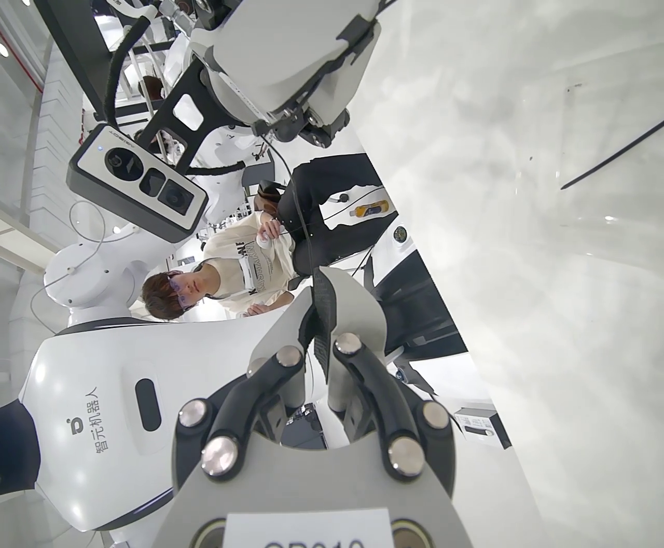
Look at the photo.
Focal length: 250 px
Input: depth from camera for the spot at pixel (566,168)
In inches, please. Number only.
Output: 5.7
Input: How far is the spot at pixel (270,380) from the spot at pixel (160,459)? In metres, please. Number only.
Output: 0.379
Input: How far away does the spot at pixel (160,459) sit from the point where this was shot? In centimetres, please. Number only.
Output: 32.2
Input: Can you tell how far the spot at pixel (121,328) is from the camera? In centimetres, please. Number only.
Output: 36.9
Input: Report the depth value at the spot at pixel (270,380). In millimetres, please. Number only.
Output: 75
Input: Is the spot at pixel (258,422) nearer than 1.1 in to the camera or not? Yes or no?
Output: no
